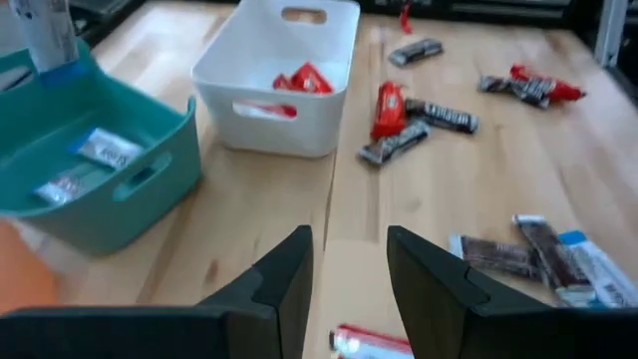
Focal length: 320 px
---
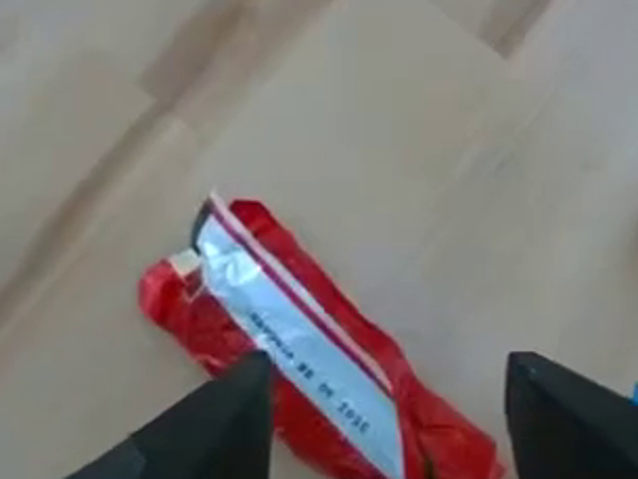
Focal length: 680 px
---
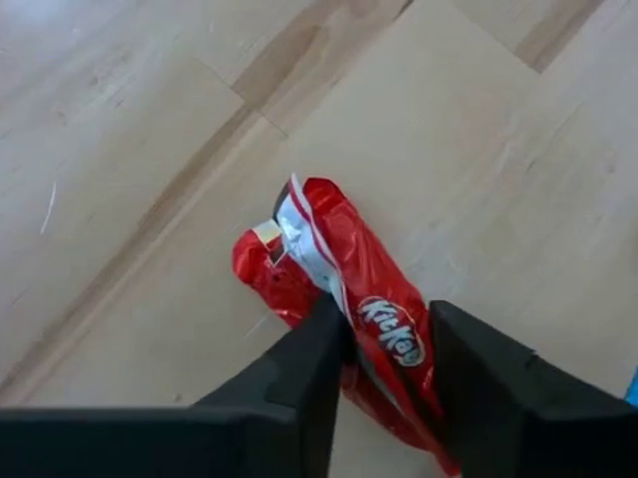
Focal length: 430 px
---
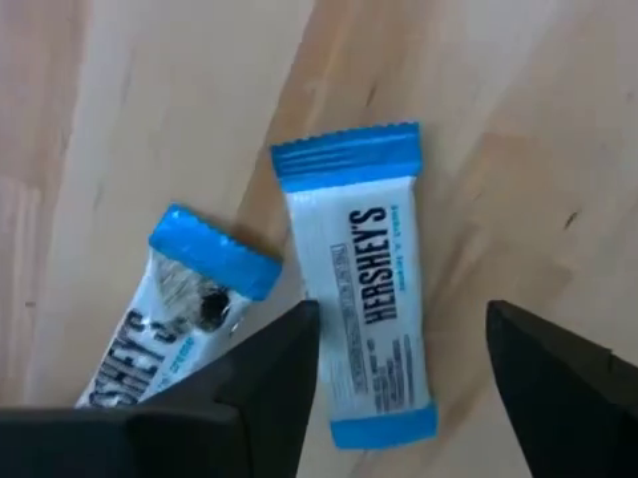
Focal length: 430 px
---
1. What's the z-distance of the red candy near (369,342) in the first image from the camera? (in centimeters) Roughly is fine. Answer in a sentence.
The depth is 21 centimeters.
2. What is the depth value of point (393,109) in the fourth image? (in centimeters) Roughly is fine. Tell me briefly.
Maybe 10 centimeters.
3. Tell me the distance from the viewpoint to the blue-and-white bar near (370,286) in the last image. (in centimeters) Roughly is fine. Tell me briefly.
Roughly 11 centimeters from the viewpoint.
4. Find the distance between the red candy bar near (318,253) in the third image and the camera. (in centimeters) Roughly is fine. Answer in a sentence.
It's roughly 10 centimeters from the lens.
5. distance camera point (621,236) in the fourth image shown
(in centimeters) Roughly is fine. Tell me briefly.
Roughly 11 centimeters.
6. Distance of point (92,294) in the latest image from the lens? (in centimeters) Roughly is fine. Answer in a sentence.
Its depth is about 13 centimeters.
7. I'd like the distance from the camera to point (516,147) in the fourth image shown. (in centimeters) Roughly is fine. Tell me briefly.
Around 10 centimeters.
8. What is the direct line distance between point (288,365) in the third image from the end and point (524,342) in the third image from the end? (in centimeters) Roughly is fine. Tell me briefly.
Approximately 6 centimeters.
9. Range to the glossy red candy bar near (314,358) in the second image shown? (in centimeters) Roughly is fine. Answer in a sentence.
The camera is 13 centimeters from the glossy red candy bar near (314,358) in the second image shown.
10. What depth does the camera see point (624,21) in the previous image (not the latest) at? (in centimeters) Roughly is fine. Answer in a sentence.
The depth is 12 centimeters.
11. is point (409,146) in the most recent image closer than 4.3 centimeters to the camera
No.
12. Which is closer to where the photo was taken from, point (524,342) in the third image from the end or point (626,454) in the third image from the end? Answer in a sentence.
Point (626,454) in the third image from the end is closer to the camera.
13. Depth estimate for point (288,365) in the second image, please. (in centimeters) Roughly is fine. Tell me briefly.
Roughly 13 centimeters from the viewpoint.
